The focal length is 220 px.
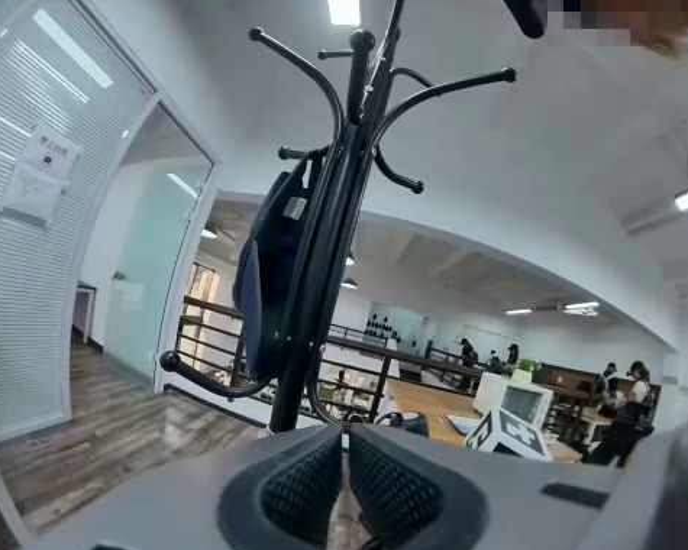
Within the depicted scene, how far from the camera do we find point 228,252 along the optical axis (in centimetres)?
381.0

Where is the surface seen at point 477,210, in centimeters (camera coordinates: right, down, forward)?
(122.6, -63.2, 186.1)

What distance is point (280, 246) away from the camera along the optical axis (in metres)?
0.256

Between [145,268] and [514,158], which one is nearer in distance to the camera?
[145,268]

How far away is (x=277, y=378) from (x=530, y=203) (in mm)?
2728

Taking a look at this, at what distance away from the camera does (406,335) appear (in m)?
3.384

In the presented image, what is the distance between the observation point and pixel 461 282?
3.291m

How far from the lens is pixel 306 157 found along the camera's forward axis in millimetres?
281

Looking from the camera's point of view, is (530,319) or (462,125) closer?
(462,125)

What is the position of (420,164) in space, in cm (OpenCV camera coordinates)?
(72.0, -107.0, 196.5)

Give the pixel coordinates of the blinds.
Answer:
(39, 177)

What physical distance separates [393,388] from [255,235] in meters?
1.499

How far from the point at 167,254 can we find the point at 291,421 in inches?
85.73

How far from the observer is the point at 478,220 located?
184.3cm

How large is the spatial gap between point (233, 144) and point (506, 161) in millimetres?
2839

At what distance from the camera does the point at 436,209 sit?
188.1cm

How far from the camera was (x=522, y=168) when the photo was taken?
1906mm

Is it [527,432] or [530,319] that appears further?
[530,319]
